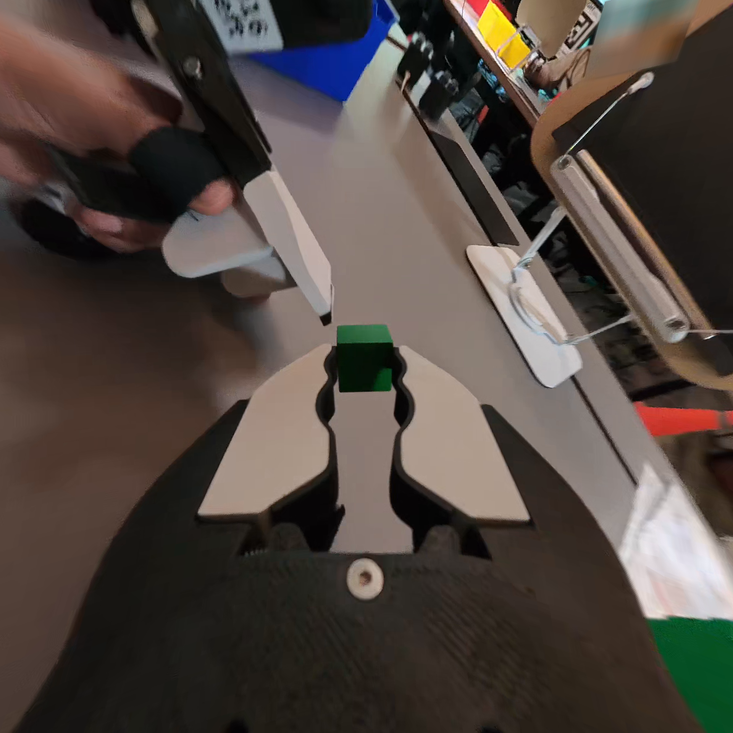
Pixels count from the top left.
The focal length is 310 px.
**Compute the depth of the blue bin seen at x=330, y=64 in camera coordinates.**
36.9 cm.

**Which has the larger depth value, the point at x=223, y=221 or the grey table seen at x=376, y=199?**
The grey table seen at x=376, y=199.

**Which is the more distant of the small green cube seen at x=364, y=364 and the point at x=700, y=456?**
The point at x=700, y=456.

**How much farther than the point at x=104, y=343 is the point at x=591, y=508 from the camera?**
18.0 cm.

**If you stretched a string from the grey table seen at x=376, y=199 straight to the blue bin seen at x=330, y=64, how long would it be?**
17.3 cm.

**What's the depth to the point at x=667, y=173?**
28.5 cm.

